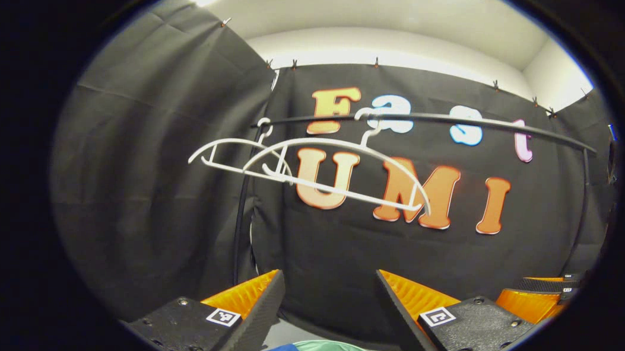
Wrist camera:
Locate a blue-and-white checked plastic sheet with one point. no blue-and-white checked plastic sheet visible
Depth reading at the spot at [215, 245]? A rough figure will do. 84 centimeters
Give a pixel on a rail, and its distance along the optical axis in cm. [429, 117], 29 centimeters
